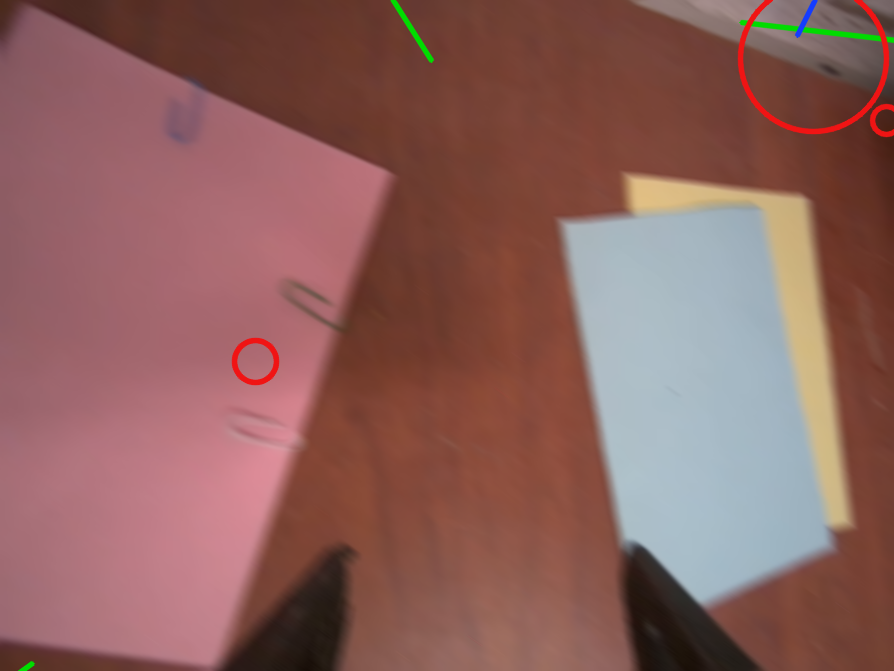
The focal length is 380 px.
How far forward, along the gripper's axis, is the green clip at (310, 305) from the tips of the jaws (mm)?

104 mm

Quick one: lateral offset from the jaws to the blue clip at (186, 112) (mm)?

Left: 138 mm

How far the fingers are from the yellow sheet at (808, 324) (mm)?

275 mm

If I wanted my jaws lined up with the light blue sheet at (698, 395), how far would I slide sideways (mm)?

Right: 125 mm

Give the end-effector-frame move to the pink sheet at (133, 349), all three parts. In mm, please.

Left: 149 mm / up: 16 mm / forward: 78 mm

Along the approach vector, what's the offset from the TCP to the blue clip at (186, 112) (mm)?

137 mm

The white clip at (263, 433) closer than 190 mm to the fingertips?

Yes

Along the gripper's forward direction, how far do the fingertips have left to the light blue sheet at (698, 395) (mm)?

126 mm

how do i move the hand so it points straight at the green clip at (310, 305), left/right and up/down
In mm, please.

Left: 83 mm / up: 24 mm

